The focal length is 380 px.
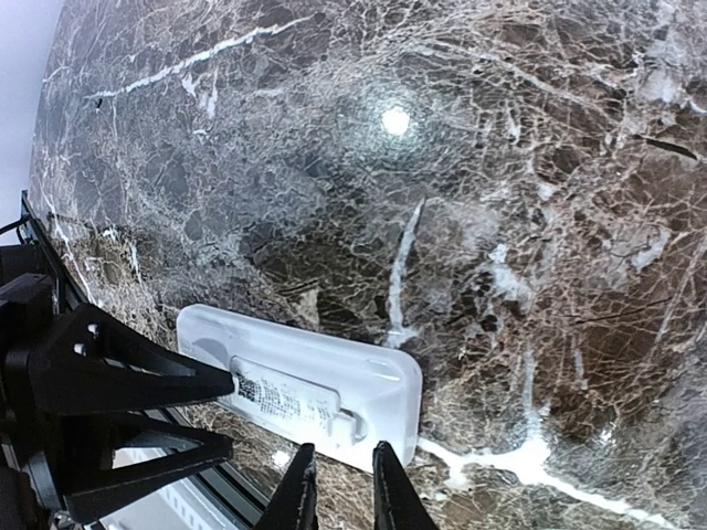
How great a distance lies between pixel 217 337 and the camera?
0.160 meters

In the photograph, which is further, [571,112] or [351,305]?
[351,305]

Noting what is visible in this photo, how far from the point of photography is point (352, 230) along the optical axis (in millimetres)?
140

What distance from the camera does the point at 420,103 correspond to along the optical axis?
0.120 meters

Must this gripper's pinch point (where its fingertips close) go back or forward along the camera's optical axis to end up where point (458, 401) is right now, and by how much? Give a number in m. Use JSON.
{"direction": "forward", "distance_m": 0.030}

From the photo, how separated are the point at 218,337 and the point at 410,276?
8.9 cm

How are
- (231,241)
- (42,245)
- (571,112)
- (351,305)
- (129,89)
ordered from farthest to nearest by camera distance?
(42,245), (129,89), (231,241), (351,305), (571,112)

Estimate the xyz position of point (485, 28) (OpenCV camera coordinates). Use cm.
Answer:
(4.7, -7.9, 10.3)

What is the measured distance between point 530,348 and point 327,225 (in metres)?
0.086

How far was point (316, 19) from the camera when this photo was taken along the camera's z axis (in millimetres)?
138

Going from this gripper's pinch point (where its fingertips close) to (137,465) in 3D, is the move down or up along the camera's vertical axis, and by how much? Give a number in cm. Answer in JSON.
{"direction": "down", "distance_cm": 2.9}

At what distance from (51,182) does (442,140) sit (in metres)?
0.457

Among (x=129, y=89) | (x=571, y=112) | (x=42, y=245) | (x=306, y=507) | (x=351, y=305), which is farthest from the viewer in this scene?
(x=42, y=245)

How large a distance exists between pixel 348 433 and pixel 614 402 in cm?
9.0

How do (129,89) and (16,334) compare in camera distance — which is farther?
(129,89)

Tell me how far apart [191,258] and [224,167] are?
5.6 centimetres

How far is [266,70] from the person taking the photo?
0.155 m

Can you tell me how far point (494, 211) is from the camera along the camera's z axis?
111 millimetres

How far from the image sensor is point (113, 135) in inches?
9.65

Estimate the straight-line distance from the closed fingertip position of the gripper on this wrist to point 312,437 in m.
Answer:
0.042

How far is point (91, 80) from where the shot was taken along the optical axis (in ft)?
0.903

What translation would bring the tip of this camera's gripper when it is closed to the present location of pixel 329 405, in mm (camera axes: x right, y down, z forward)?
(-5, -3, 32)

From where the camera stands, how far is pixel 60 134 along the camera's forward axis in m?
0.332

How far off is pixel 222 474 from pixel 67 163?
337 mm

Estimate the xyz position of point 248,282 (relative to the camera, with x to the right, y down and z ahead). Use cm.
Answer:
(-4.5, 0.8, 17.3)

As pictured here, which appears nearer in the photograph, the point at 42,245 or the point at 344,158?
the point at 344,158

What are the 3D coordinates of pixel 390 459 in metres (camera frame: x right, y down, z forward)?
(0.011, 0.045, 0.080)
